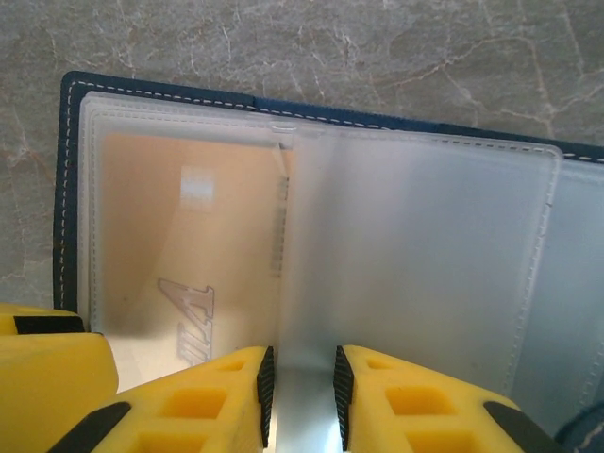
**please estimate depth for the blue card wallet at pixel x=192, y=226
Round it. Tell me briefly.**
Depth: 4 inches.

